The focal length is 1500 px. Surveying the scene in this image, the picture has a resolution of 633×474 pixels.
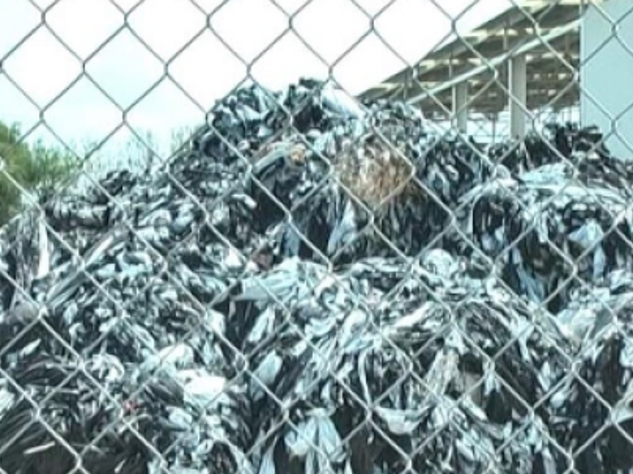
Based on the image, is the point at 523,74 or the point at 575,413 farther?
the point at 575,413

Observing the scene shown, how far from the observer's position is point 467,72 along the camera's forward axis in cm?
278

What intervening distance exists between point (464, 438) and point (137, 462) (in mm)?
1168

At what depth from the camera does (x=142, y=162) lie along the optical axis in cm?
322

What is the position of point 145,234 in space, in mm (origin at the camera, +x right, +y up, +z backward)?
(-692, 10, -6041)

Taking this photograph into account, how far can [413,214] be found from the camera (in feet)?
20.5

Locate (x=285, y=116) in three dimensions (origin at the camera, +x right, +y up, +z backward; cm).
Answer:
(-14, 52, -654)

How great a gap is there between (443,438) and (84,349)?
1421 mm

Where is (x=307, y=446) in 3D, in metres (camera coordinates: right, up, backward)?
(-0.03, -0.73, -5.21)

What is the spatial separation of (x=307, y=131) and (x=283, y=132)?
0.96ft

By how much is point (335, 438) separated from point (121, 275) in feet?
4.14

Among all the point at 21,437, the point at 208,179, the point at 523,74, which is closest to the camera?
the point at 523,74

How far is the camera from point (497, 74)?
257 centimetres

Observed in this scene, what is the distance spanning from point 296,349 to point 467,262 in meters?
1.03

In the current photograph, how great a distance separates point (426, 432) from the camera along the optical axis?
5.30 metres

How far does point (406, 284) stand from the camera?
5.08m

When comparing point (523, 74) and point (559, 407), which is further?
point (559, 407)

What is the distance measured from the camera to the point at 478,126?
3.35 m

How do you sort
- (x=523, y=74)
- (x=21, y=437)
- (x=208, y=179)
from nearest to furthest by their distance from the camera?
(x=523, y=74) < (x=21, y=437) < (x=208, y=179)

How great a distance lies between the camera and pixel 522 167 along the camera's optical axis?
670 cm

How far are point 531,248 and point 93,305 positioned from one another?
183 centimetres

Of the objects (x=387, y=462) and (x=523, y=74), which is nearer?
(x=523, y=74)

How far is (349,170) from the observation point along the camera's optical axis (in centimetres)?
601
